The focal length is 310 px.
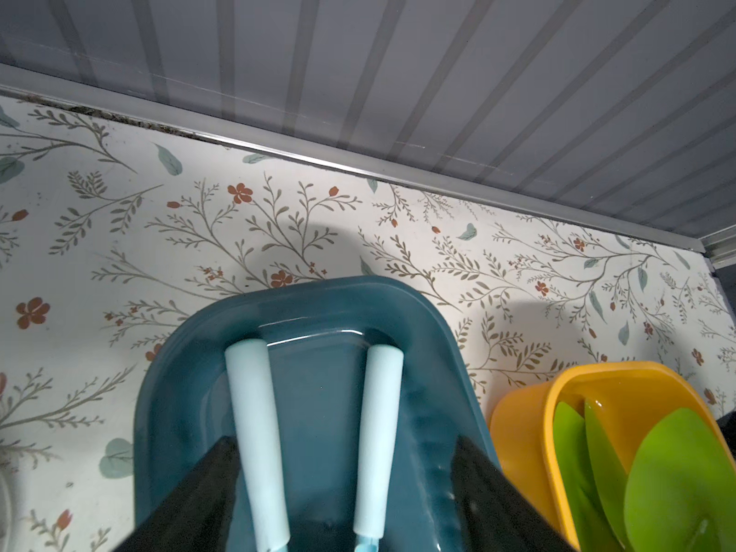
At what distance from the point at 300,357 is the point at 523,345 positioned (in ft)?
0.67

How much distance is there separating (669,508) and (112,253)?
0.39m

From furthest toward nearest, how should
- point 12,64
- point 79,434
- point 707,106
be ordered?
point 707,106 > point 12,64 > point 79,434

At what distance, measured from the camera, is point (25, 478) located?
0.14 metres

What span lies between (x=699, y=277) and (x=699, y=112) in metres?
0.23

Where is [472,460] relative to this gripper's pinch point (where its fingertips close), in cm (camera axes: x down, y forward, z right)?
(-0.5, -1.1, 3.5)

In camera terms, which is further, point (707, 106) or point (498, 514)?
point (707, 106)

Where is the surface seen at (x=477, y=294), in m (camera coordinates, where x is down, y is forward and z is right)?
(0.016, 0.294, 0.099)

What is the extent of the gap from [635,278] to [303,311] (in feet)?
1.32

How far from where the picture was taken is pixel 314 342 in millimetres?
218

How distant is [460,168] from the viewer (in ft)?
1.18

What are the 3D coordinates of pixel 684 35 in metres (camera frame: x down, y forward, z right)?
(-0.164, 0.246, 0.229)

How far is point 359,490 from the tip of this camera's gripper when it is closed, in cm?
11.0

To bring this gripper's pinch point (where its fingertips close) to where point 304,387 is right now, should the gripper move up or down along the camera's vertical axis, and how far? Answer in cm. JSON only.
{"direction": "down", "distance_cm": 2.0}

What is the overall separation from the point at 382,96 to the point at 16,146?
0.27m

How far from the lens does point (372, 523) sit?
175 millimetres

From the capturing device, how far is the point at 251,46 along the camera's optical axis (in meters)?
0.23

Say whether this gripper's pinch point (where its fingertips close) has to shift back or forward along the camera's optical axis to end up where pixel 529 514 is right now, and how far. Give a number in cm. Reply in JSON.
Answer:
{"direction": "back", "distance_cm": 2.8}

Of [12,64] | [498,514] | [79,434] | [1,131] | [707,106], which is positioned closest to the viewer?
[498,514]

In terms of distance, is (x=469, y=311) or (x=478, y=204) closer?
(x=469, y=311)

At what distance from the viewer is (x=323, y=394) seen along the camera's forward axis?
21.0 centimetres

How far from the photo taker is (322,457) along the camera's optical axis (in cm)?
19.7

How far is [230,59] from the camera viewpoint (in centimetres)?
23.7

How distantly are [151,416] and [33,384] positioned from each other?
3.86 inches

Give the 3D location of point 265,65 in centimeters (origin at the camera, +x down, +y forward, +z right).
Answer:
(-15.9, 24.3, -8.3)

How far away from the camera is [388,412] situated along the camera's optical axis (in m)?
0.20

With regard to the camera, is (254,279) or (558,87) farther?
(558,87)
